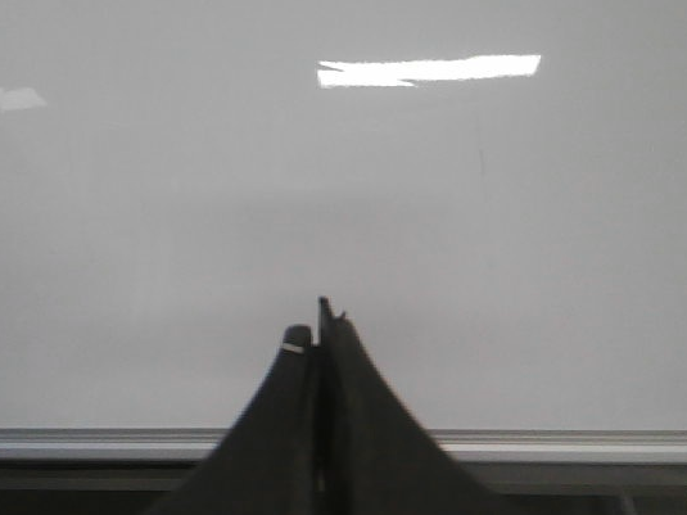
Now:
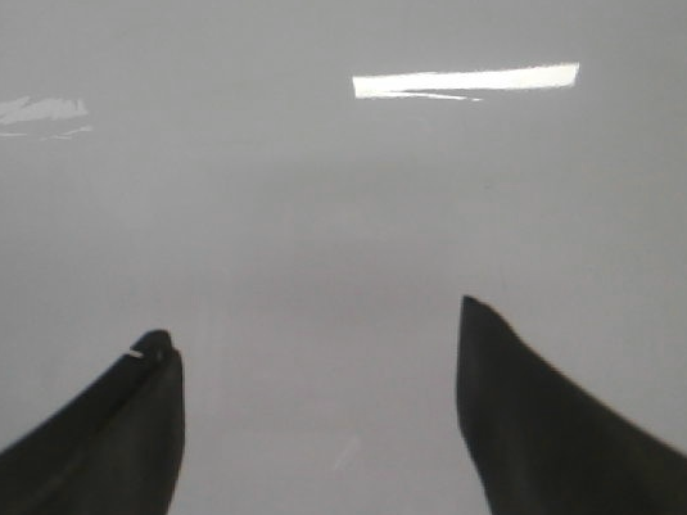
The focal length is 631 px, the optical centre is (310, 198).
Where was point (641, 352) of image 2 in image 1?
[621, 137]
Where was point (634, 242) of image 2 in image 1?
[614, 2]
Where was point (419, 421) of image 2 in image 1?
[369, 233]
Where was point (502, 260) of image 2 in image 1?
[464, 31]
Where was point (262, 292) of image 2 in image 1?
[185, 83]
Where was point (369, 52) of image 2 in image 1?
out of view
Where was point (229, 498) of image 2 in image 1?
[149, 339]
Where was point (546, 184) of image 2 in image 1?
out of view
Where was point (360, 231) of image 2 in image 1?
[299, 3]
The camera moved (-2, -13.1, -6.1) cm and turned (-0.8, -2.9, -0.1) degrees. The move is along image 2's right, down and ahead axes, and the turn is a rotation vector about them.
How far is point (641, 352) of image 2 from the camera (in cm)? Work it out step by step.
Match in image 1: (621, 137)
Lens distortion: small
Without the rotation = (621, 137) rotated by (0.8, 2.9, 0.1) degrees = (662, 127)
Disparity in y = 127 − 352 = -225 px
Pixels from centre = 127 − 198 = -71 px
Depth = (focal length × move down − pixels from centre × move ahead) ÷ disparity = (631 × (-13.1) − (-71) × (-6.1)) ÷ (-225) = (-8266.1 − 433.1) ÷ (-225) = -8699.2 ÷ (-225) = 38.7 cm
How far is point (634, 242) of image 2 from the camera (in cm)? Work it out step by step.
Match in image 1: (614, 2)
Lens distortion: small
Without the rotation = (614, 2) rotated by (0.8, 2.9, 0.1) degrees = (656, -12)
Disparity in y = -12 − 242 = -254 px
Pixels from centre = -12 − 198 = -210 px
Depth = (focal length × move down − pixels from centre × move ahead) ÷ disparity = (631 × (-13.1) − (-210) × (-6.1)) ÷ (-254) = (-8266.1 − 1281) ÷ (-254) = -9547.1 ÷ (-254) = 37.6 cm
